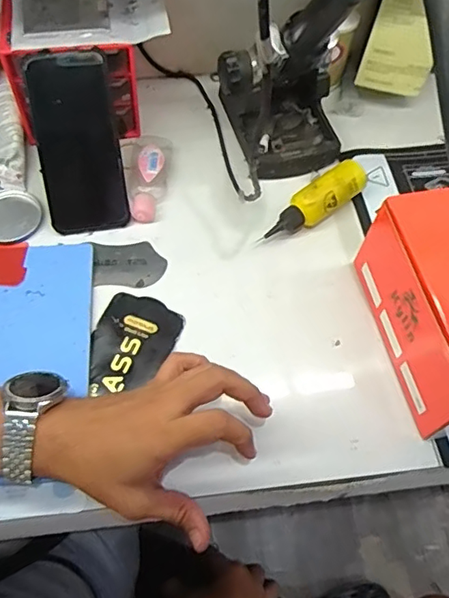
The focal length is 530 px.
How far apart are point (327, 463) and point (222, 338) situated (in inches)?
5.37

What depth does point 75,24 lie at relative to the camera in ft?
1.571

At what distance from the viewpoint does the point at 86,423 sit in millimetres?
379

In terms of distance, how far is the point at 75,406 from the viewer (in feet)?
1.297

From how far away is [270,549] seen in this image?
1116 millimetres

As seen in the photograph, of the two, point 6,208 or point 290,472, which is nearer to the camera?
point 290,472

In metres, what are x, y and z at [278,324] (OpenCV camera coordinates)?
(0.049, 0.023, 0.494)

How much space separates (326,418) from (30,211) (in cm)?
34.8

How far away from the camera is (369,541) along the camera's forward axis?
3.672ft

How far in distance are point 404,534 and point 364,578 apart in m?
0.122

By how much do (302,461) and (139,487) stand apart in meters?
0.138

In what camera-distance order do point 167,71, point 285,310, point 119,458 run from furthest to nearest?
point 167,71 → point 285,310 → point 119,458

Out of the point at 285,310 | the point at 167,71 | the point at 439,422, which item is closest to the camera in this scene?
the point at 439,422

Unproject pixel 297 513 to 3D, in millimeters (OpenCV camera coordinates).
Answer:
(152, 446, 1127)

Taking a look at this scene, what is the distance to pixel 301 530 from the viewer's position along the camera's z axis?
1121mm

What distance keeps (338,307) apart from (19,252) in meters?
0.307

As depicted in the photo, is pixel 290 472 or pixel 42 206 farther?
pixel 42 206

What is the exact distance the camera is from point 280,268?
52.2 cm

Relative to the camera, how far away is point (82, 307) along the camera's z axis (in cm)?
48.5

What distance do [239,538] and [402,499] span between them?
35.2 centimetres

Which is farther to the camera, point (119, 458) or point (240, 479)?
point (240, 479)

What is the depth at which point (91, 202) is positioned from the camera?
51.8cm

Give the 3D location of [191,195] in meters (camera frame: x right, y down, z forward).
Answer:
(-0.034, -0.107, 0.552)
